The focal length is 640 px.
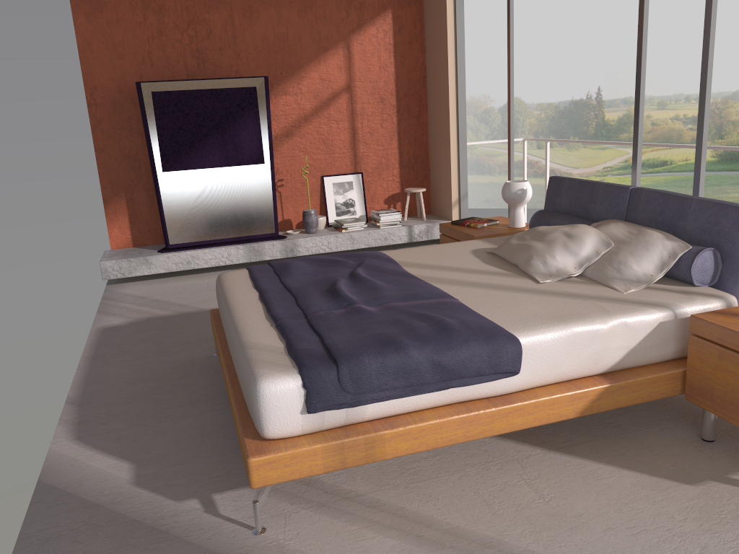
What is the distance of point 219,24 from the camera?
628 centimetres

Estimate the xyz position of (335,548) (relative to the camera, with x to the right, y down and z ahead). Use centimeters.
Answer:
(-12, 95, 224)

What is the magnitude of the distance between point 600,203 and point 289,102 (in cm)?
378

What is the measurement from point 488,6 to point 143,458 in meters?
22.2

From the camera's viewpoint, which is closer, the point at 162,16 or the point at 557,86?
the point at 162,16

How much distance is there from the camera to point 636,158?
419cm

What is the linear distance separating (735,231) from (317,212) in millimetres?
4636

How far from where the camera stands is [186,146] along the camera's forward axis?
19.8 feet

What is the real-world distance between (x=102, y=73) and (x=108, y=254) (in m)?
1.72

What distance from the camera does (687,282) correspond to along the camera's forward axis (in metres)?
3.09

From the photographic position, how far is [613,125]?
2151 centimetres

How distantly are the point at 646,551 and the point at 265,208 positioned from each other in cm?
491

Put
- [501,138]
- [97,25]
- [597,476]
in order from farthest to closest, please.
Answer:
[501,138] → [97,25] → [597,476]

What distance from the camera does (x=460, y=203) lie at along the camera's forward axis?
6.84 m

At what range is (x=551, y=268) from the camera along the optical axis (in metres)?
3.37

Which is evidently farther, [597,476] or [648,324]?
[648,324]

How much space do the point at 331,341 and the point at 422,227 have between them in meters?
4.37

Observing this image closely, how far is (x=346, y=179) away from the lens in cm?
699

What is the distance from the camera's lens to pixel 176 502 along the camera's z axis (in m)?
2.57

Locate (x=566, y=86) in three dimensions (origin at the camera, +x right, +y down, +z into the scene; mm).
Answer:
(6707, -6461, 21746)

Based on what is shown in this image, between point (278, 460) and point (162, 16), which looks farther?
point (162, 16)

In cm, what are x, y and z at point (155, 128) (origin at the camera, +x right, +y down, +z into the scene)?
(-198, -138, 594)

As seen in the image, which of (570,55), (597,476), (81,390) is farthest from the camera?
(570,55)
